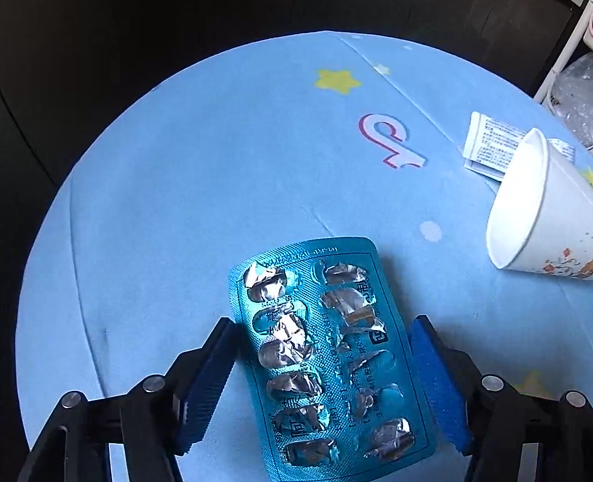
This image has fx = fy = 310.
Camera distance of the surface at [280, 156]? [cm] 18.1 centimeters.
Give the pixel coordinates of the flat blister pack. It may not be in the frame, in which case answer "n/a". [328, 356]
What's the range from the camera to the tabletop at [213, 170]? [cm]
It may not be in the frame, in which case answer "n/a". 17.2 centimeters.
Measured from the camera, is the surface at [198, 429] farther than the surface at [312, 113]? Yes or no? No.
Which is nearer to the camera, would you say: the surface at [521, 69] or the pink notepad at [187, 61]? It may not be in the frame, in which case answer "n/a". n/a
